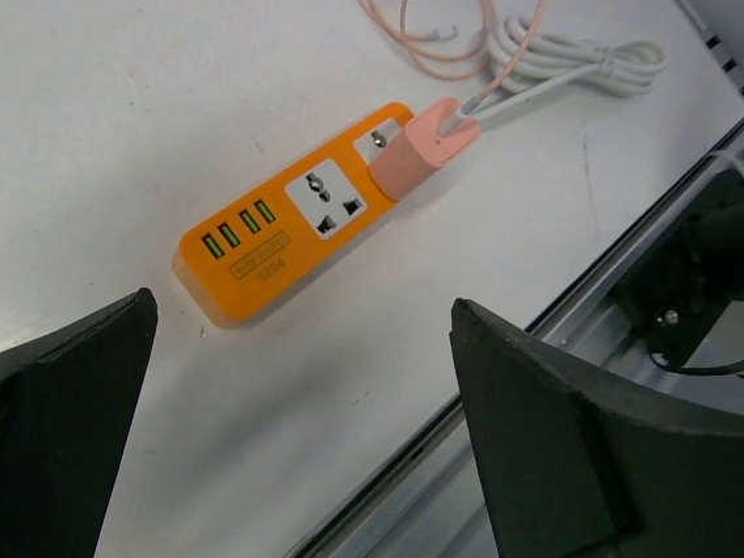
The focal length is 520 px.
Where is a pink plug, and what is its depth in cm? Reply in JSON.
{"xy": [425, 145], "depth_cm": 24.3}
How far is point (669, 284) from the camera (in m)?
0.361
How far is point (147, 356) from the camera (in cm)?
14.4
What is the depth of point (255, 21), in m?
0.316
